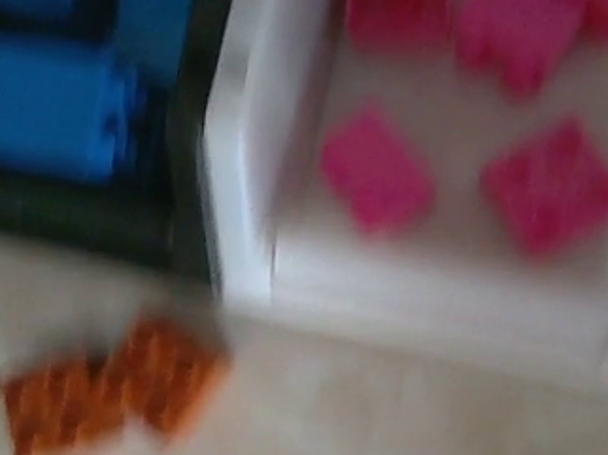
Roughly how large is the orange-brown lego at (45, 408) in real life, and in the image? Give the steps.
Real size ≈ 3.7 cm
Endpoints: (8, 418), (113, 391)
Size in the image = sqrt((113 - 8)^2 + (418 - 391)^2) = 108 px
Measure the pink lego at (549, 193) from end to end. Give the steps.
Real size ≈ 3.2 cm
Endpoints: (504, 222), (602, 161)
Size in the image = sqrt((602 - 504)^2 + (222 - 161)^2) = 115 px
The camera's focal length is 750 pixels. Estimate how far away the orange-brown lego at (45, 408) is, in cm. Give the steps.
Depth = focal length * real size / size in the image = 750 * 3.7 / 108 = 25.7 cm
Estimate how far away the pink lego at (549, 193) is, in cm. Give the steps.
Depth = focal length * real size / size in the image = 750 * 3.2 / 115 = 20.9 cm
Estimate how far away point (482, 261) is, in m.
0.23
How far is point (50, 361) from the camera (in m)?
0.26
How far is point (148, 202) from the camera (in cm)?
21.5
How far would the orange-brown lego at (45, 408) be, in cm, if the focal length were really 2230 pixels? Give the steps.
Depth = focal length * real size / size in the image = 2230 * 3.7 / 108 = 76.4 cm
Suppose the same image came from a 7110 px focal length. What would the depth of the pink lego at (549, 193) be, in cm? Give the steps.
Depth = focal length * real size / size in the image = 7110 * 3.2 / 115 = 197.8 cm
